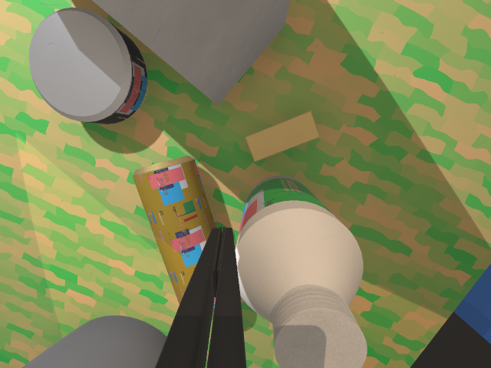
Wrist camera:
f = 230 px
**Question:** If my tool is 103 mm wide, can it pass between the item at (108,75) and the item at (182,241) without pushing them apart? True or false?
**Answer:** false

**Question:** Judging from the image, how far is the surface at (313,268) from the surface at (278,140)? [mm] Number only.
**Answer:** 127

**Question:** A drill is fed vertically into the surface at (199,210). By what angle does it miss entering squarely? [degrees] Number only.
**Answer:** 61

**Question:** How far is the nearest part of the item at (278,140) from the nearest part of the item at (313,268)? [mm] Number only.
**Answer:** 20

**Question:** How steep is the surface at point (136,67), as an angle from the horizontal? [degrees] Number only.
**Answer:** 90

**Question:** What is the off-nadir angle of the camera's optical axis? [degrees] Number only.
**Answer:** 11

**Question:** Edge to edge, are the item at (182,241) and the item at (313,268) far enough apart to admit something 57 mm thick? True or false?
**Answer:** false

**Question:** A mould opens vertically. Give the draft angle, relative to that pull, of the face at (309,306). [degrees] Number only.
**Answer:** 0

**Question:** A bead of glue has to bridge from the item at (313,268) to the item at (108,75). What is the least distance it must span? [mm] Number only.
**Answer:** 130

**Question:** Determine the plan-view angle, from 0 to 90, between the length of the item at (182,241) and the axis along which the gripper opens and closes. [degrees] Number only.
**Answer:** 75

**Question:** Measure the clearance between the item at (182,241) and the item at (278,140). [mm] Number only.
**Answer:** 49

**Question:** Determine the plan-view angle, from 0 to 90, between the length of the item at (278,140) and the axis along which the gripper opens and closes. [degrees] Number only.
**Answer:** 21

